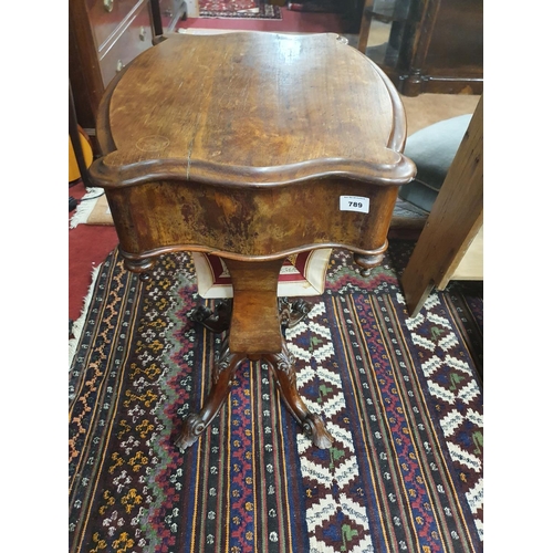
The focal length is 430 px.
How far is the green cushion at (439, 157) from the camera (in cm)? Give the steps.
Opposite edges: (469, 114), (425, 211)
Real size: about 41.2 cm
Size in pixels = sqrt((469 - 425)^2 + (211 - 114)^2) = 107 px
Distance = focal length * real size / size in pixels = 430 * 41.2 / 107 = 165.6 cm
